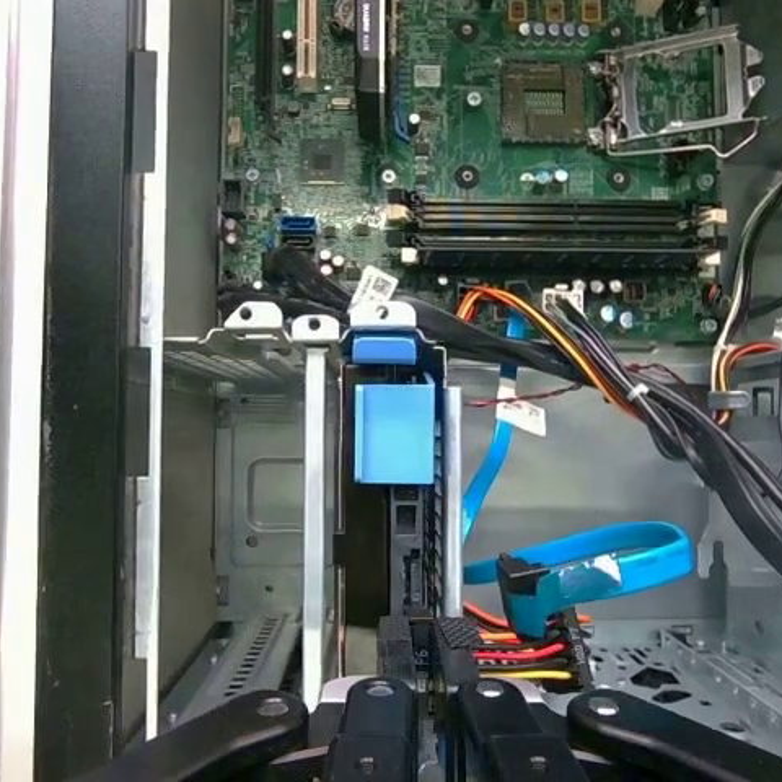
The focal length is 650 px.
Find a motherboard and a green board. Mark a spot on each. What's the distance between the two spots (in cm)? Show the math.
Motherboard: at (412, 139), depth ≈ 31.7 cm
Green board: at (456, 77), depth ≈ 31.9 cm
Offset in the image plane ≈ 3.9 cm
Depth offset = 31.9 − 31.7 = 0.2 cm
Distance = √(offset in the image plane² + depth offset²) = √(3.9² + 0.2²) = 3.9 cm
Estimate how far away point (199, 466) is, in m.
0.289
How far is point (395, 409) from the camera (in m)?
0.170
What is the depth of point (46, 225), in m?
0.155
